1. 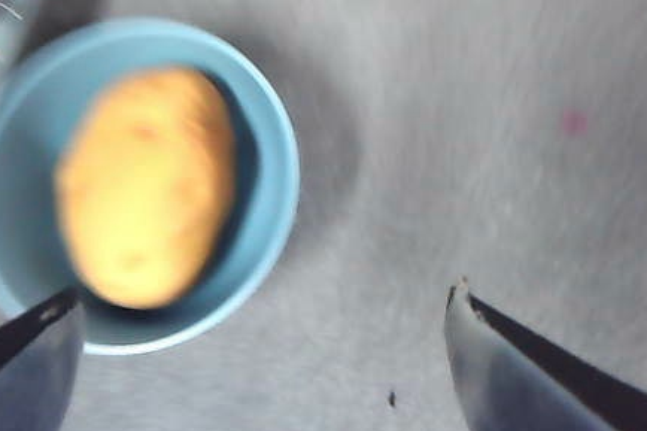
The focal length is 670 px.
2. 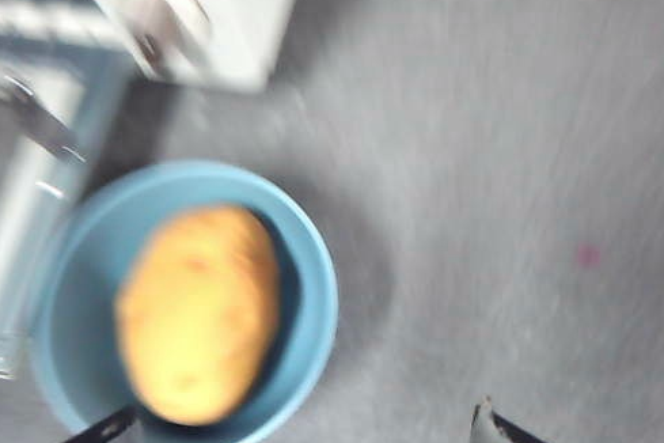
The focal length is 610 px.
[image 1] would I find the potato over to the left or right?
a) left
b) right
a

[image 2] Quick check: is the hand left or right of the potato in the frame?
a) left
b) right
b

